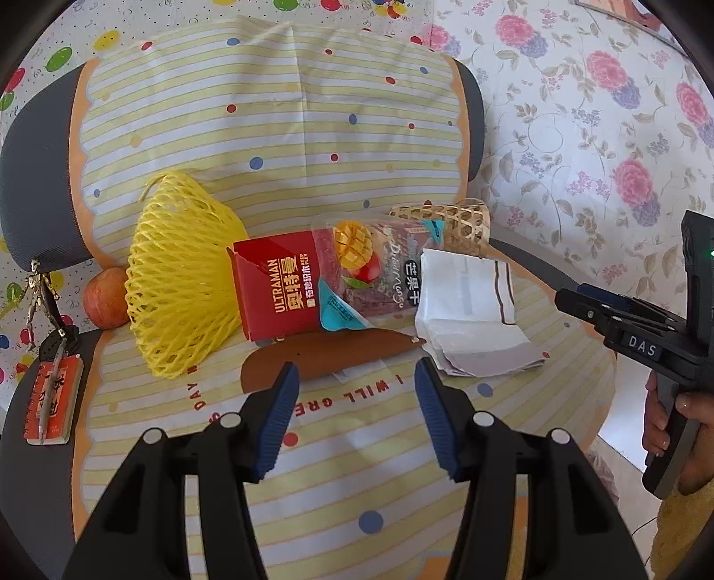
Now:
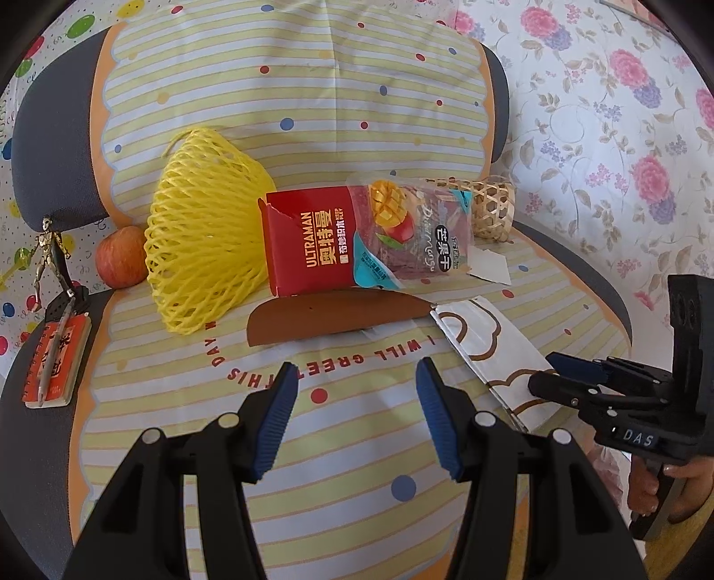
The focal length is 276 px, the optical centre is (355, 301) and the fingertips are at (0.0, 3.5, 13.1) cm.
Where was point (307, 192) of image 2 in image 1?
[273, 238]
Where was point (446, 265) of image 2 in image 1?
[416, 299]
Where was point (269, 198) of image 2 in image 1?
[237, 247]
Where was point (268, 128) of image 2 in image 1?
[238, 169]
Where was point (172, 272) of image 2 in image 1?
[153, 321]
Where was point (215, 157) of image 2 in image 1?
[185, 205]
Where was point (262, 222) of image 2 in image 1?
[232, 270]
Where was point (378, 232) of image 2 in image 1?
[344, 275]
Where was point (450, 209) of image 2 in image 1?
[420, 241]
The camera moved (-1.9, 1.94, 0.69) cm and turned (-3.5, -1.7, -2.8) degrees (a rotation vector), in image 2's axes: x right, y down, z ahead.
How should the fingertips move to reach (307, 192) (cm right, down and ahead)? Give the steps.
Match in image 1: (273, 238)
Lens distortion: too large to triangulate
Depth by eye ≈ 19.6 cm
Right of the camera ≈ -3.7 cm
Down from the camera ≈ -8.3 cm
Offset = (right, down, depth) − fingertips = (-3.7, -8.3, 19.6) − (0.0, 3.5, 13.1) = (-3.7, -11.8, 6.5) cm
Between the fingers? no
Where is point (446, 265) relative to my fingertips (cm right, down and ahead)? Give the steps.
Match in image 1: (416, 299)
Lens distortion: too large to triangulate
Depth by eye ≈ 24.0 cm
Right of the camera ≈ 8.3 cm
Down from the camera ≈ -3.3 cm
Offset = (right, down, depth) − fingertips = (8.3, -3.3, 24.0) − (0.0, 3.5, 13.1) = (8.3, -6.8, 10.9) cm
Between the fingers? no
